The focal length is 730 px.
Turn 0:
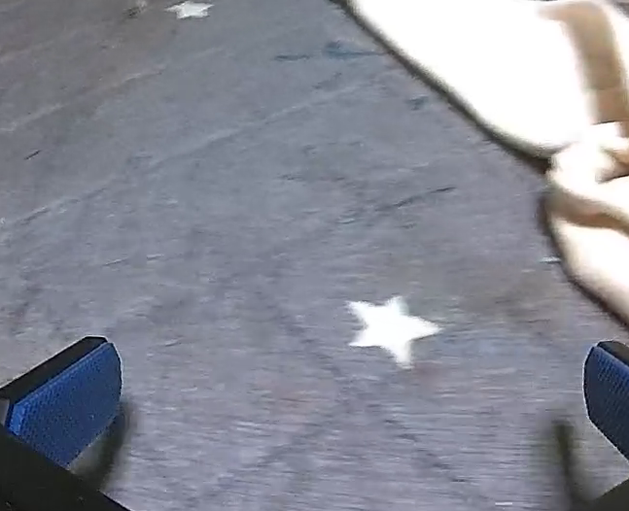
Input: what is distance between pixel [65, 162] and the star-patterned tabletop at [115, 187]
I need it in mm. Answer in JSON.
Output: {"estimate_mm": 25}
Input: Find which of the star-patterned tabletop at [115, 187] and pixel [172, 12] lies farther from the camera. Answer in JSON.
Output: {"estimate": "pixel [172, 12]"}
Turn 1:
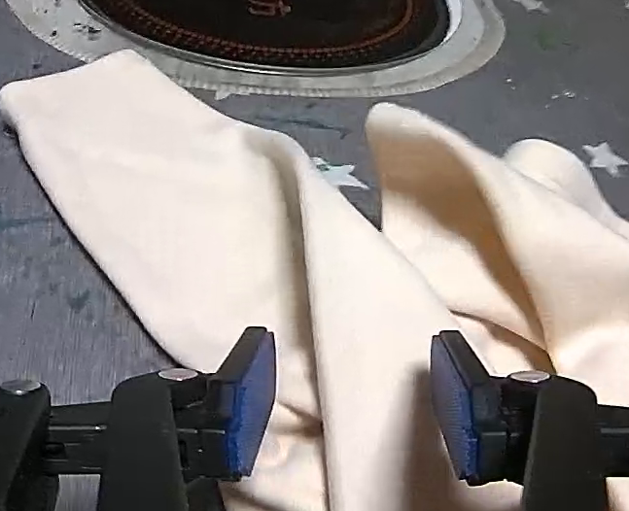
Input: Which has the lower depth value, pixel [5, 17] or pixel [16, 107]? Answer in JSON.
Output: {"estimate": "pixel [16, 107]"}
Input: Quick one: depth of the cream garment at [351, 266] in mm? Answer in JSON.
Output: {"estimate_mm": 195}
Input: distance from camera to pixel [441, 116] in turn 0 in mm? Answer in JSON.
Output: {"estimate_mm": 271}
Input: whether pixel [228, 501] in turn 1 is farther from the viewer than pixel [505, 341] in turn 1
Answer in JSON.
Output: {"estimate": false}
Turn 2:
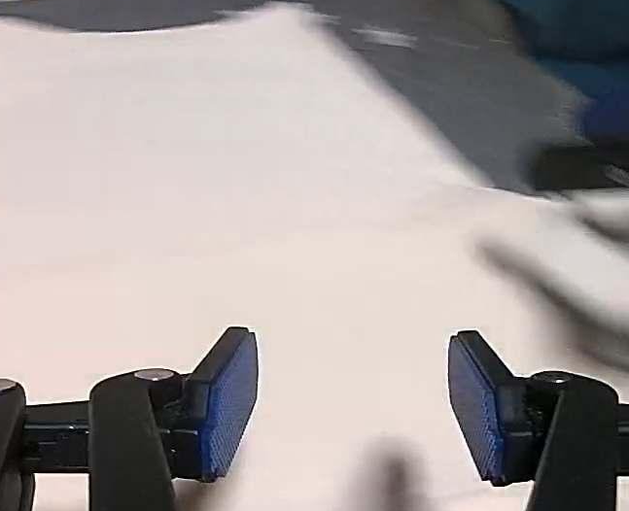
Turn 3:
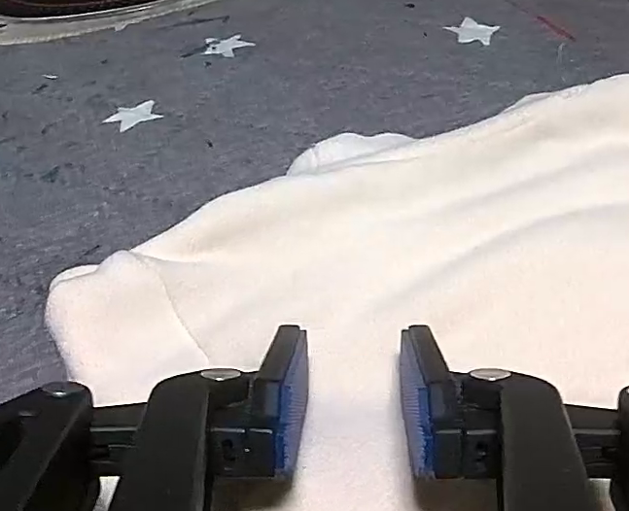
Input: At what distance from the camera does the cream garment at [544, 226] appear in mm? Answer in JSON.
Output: {"estimate_mm": 192}
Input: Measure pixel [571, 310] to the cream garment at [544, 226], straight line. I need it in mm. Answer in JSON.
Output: {"estimate_mm": 30}
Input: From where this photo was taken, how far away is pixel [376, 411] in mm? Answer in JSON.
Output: {"estimate_mm": 157}
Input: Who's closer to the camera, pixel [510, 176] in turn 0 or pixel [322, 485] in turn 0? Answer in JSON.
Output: {"estimate": "pixel [322, 485] in turn 0"}
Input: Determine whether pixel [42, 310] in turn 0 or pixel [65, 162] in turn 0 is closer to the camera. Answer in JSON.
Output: {"estimate": "pixel [42, 310] in turn 0"}
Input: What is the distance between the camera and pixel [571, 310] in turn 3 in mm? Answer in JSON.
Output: {"estimate_mm": 171}
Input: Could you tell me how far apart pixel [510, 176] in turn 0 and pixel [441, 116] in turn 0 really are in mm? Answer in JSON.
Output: {"estimate_mm": 41}
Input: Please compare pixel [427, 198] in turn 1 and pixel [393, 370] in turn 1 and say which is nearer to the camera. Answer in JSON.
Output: {"estimate": "pixel [393, 370] in turn 1"}
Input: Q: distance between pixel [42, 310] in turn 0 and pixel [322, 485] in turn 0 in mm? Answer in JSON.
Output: {"estimate_mm": 93}
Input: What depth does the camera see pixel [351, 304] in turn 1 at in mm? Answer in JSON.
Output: {"estimate_mm": 187}
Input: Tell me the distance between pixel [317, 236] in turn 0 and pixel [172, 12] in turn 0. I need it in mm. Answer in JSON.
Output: {"estimate_mm": 167}
